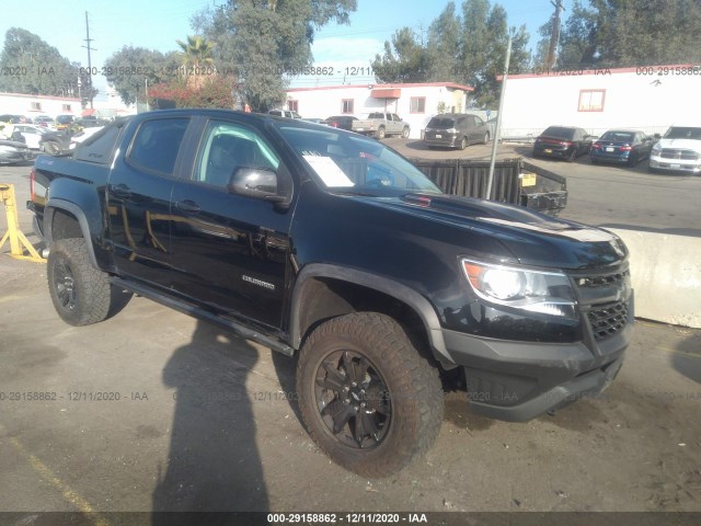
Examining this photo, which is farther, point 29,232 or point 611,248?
point 29,232

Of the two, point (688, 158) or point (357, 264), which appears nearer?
point (357, 264)

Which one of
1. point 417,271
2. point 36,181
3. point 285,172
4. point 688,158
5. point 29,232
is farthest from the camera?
point 688,158

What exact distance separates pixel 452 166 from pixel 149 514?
6673mm

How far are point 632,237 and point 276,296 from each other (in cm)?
419

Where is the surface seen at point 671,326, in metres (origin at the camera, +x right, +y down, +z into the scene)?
(3.29, 0.64, 5.32)

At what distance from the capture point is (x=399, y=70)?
50.6 meters

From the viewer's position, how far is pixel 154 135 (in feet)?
13.4

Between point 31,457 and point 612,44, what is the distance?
5037 centimetres

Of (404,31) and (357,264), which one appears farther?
(404,31)

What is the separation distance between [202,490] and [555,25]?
40078 millimetres

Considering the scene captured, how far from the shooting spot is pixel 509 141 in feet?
97.2

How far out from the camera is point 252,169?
2.87 meters

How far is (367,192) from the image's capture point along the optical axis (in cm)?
327

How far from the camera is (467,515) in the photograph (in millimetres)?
2596

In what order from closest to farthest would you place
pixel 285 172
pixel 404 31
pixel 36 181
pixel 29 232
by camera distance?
pixel 285 172 < pixel 36 181 < pixel 29 232 < pixel 404 31

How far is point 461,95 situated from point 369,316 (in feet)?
127

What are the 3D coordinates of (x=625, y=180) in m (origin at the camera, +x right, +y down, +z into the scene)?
(10.09, -3.03, 19.08)

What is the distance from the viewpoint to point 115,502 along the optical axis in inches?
102

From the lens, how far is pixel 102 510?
254 cm

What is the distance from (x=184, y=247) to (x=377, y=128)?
28.3 meters

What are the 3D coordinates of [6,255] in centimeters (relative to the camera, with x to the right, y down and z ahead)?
(-485, -10, 733)

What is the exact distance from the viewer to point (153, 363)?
13.6ft
